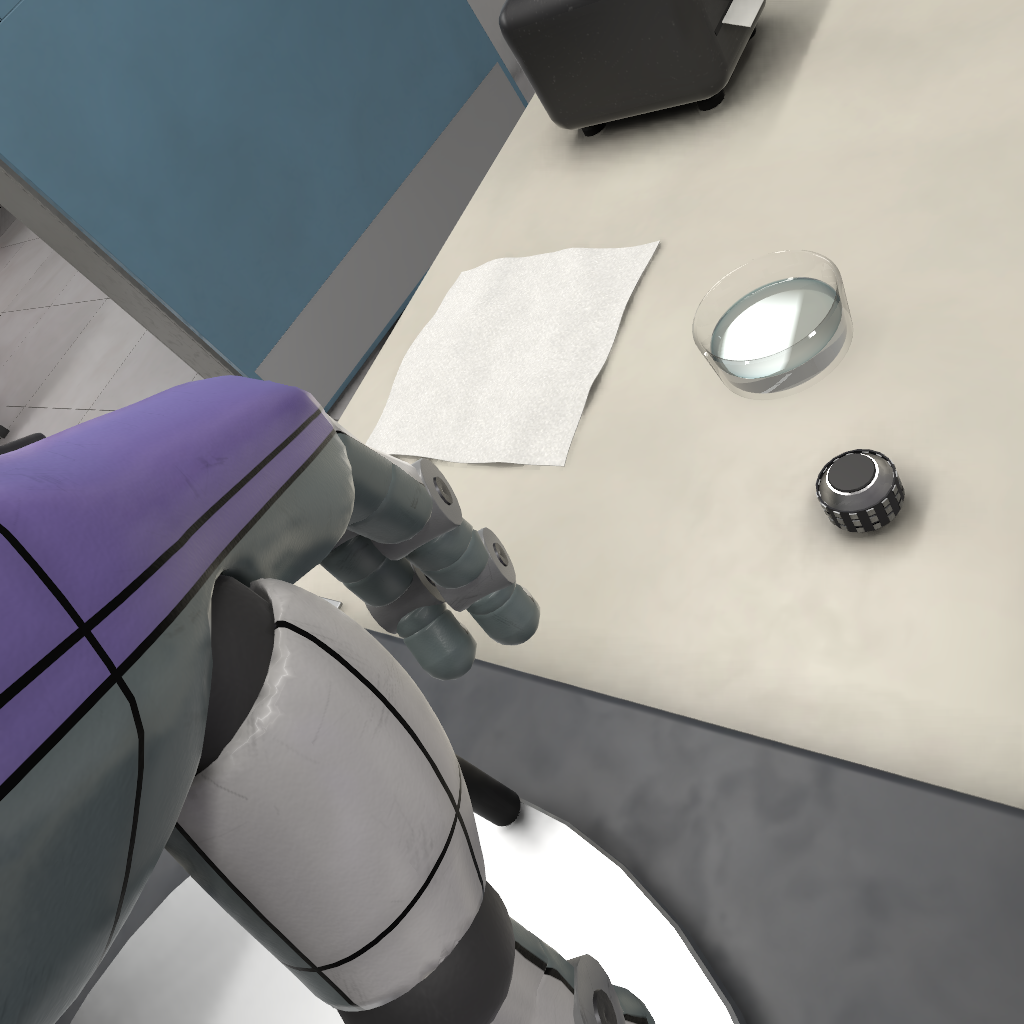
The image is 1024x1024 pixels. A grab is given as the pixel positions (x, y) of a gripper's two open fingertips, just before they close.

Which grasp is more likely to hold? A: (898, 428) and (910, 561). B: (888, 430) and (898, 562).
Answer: B

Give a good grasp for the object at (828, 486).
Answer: [[804, 522], [923, 474]]

